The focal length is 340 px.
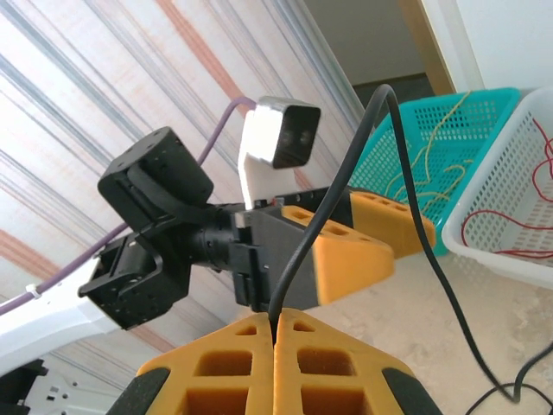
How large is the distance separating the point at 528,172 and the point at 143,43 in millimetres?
725

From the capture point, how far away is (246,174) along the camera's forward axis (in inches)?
8.96

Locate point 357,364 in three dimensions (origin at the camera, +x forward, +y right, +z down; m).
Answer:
(0.065, 0.016, 0.031)

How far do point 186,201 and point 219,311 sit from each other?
0.645 metres

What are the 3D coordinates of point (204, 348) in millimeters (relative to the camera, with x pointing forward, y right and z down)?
(72, -15, 30)

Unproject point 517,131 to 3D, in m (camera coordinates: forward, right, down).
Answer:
(0.537, 0.386, -0.117)

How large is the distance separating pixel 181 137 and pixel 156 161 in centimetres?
51.7

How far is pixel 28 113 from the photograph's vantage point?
22.90 inches

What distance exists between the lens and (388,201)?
0.239 metres

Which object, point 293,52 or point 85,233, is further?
point 293,52

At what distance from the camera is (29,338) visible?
11.79 inches

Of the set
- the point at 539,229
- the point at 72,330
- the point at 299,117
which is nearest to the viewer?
the point at 299,117

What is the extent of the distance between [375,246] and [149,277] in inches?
7.18

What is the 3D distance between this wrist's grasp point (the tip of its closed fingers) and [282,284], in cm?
1.2

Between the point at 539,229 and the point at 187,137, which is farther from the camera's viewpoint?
the point at 187,137

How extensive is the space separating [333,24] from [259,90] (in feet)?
7.859

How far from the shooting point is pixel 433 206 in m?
0.644

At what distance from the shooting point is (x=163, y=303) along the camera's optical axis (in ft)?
0.907

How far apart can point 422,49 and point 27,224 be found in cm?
87.7

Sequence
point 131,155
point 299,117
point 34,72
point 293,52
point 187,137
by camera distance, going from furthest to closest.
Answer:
point 293,52 > point 187,137 > point 34,72 > point 131,155 > point 299,117

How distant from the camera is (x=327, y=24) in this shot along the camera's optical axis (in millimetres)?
2833

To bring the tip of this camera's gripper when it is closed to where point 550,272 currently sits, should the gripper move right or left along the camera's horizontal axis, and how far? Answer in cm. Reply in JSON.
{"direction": "right", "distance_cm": 29.4}

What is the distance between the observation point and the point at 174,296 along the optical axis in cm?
27.5

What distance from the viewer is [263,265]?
19.2 cm

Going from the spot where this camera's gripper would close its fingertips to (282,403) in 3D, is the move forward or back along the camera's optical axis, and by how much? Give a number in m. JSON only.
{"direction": "back", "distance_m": 0.039}

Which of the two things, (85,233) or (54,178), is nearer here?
(54,178)

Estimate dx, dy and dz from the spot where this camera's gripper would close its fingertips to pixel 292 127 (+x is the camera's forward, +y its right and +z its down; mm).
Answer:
(121, 11, -83)
